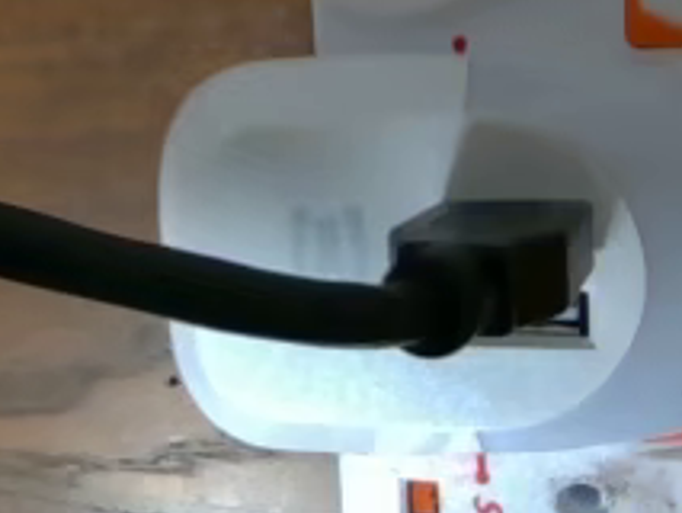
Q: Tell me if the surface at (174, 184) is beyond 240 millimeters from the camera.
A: no
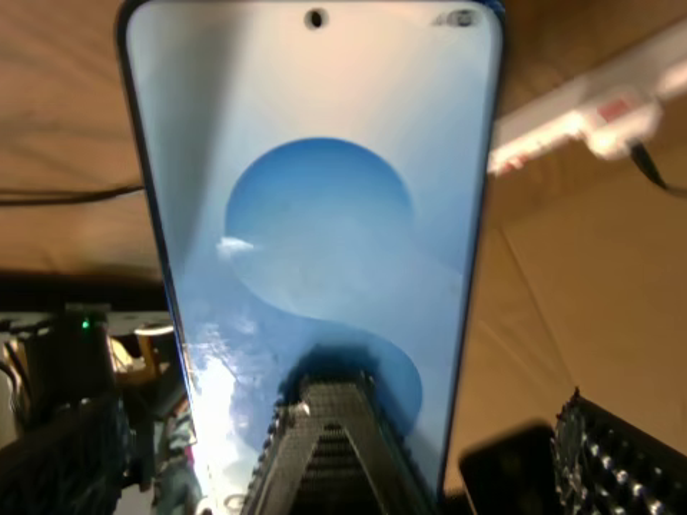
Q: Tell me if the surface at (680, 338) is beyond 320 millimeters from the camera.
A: yes
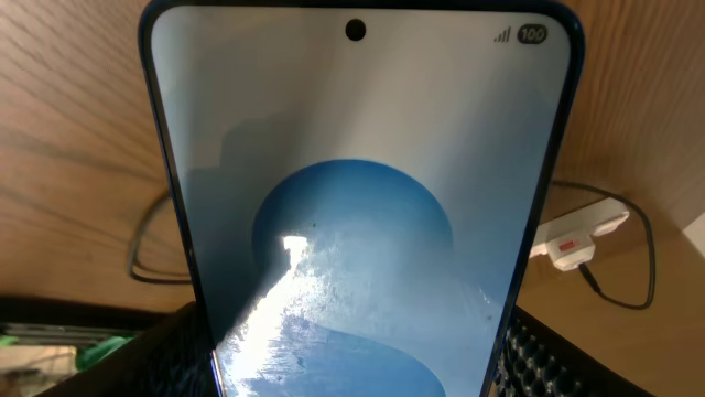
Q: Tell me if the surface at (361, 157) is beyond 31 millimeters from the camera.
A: yes
